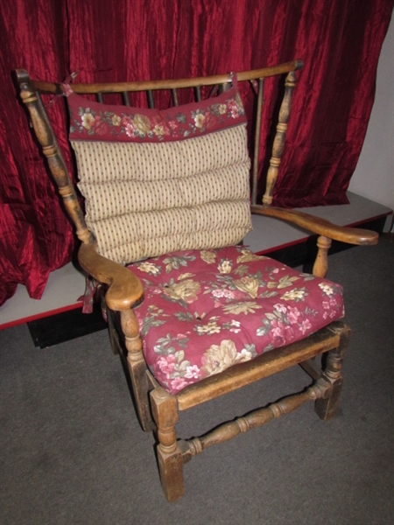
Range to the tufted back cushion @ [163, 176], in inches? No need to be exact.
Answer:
57 inches
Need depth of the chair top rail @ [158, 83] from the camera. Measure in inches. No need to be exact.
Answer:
58 inches
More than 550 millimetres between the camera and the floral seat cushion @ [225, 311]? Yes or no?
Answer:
yes
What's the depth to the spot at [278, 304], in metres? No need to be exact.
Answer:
1.27 metres
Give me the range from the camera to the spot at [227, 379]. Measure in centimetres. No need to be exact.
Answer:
120 centimetres
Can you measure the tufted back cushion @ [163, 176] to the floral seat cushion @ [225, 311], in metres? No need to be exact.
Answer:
0.42 metres
